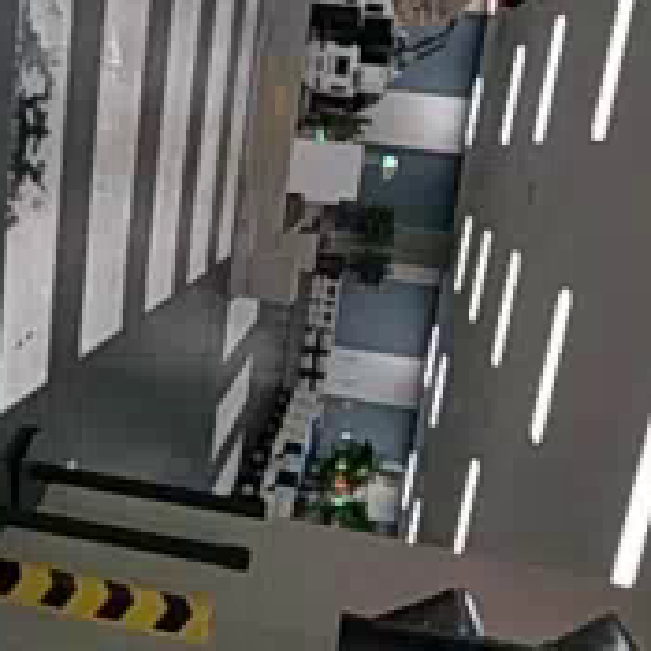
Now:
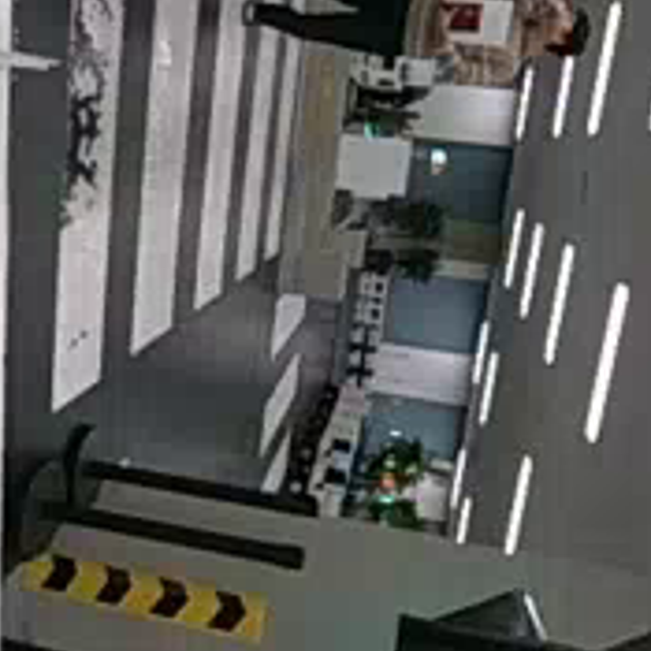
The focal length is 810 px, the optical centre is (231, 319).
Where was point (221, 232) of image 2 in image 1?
[172, 234]
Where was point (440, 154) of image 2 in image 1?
[392, 159]
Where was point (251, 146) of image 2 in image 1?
[203, 149]
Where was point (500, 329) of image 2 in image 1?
[449, 333]
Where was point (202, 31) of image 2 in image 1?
[153, 33]
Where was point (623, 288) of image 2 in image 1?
[567, 292]
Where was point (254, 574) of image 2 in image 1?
[198, 575]
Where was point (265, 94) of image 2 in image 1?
[218, 97]
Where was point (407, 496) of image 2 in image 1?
[358, 498]
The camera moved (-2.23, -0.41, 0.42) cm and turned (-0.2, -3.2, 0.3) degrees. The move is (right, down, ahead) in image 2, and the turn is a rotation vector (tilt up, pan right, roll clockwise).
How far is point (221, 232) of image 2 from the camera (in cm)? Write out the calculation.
Same point in image 1: (172, 234)
Lens distortion: small
Corrected for the turn = (172, 234) rotated by (0.2, 3.2, -0.3) degrees = (217, 232)
Parallax in x = 217 - 221 = -4 px, too small to triangulate
Depth ~ 458.8 cm
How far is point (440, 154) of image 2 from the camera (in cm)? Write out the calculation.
Same point in image 1: (392, 159)
Lens distortion: small
Corrected for the turn = (392, 159) rotated by (0.2, 3.2, -0.3) degrees = (439, 153)
Parallax in x = 439 - 440 = -1 px, too small to triangulate
Depth ~ 1100.6 cm
